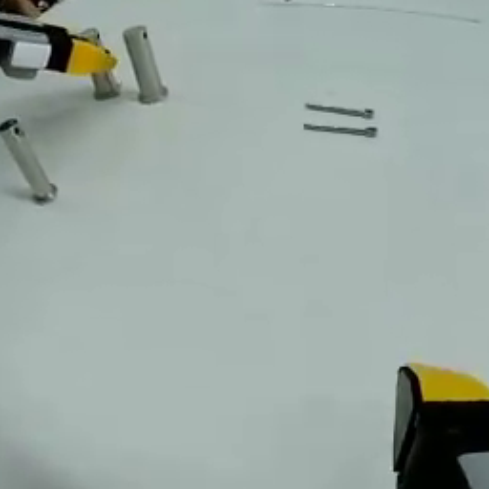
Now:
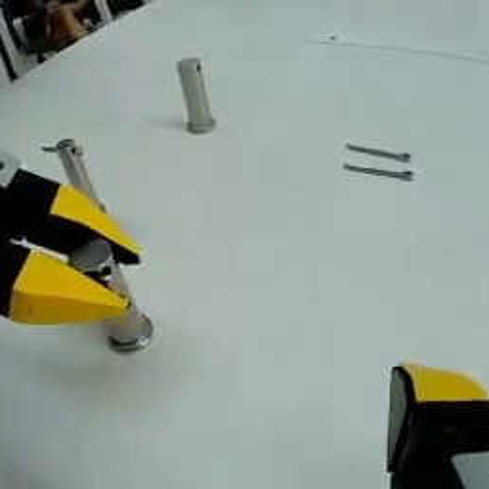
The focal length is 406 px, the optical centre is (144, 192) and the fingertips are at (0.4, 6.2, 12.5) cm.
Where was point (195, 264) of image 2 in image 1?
[155, 238]
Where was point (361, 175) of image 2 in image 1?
[323, 135]
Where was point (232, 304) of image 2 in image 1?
[197, 278]
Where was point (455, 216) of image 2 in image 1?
[426, 173]
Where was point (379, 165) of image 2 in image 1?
[340, 123]
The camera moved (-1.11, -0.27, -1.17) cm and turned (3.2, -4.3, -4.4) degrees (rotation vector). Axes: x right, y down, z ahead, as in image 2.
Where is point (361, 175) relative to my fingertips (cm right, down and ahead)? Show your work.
In image 1: (323, 135)
Lens distortion: too large to triangulate
Estimated depth: about 25.6 cm
Right of the camera: about 15.2 cm
Down from the camera: about -1.2 cm
Offset = (right, down, depth) - fingertips = (15.2, -1.2, 25.6) - (0.4, 6.2, 12.5) = (14.8, -7.4, 13.1) cm
Would the fingertips close on that exact spot? no
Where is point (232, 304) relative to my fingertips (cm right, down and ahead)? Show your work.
In image 1: (197, 278)
Lens distortion: too large to triangulate
Estimated depth: about 20.6 cm
Right of the camera: about 4.6 cm
Down from the camera: about 6.0 cm
Offset = (right, down, depth) - fingertips = (4.6, 6.0, 20.6) - (0.4, 6.2, 12.5) = (4.2, -0.2, 8.1) cm
Would the fingertips close on that exact spot? no
